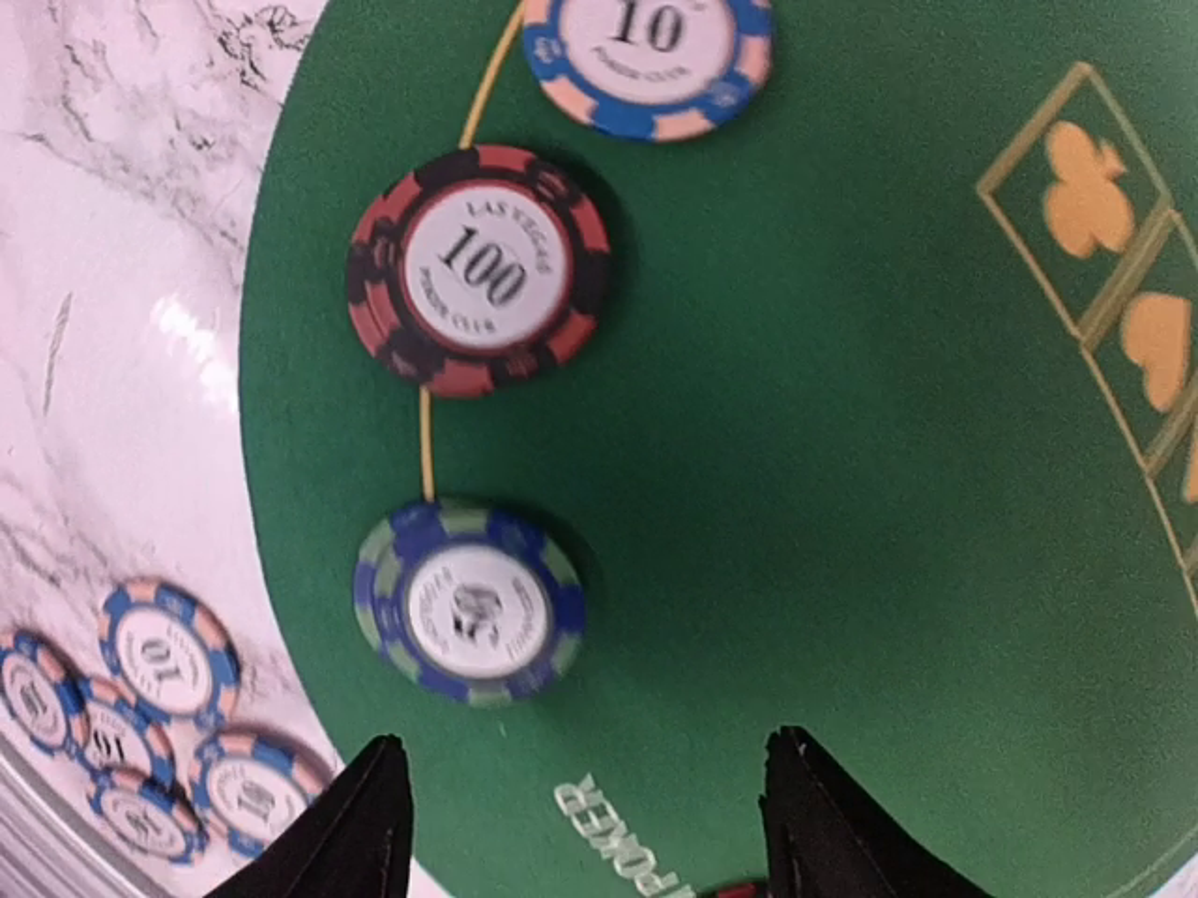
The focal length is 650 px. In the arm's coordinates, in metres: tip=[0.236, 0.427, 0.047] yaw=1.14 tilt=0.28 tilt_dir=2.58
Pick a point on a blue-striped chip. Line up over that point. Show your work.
Blue-striped chip: pixel (468, 597)
Where the gripper would land: (583, 671)
Offset right in the picture ~ -0.021 m
Offset up in the picture ~ 0.020 m
Picture right, in the arm's axes = (cos(yaw), sin(yaw)) = (cos(1.14), sin(1.14)) = (0.418, 0.909)
Picture up, in the arm's axes = (-sin(yaw), cos(yaw)) = (-0.909, 0.418)
Move = offset right * picture right + offset up * picture up = -0.021 * (0.418, 0.909) + 0.020 * (-0.909, 0.418) = (-0.027, -0.011) m
New position = tip + move = (0.236, 0.427) + (-0.027, -0.011) = (0.209, 0.416) m
Distance to move = sqrt((-0.027)**2 + (-0.011)**2) = 0.029 m
Lined up already (within 0.02 m)? 0.029 >= 0.02, so no
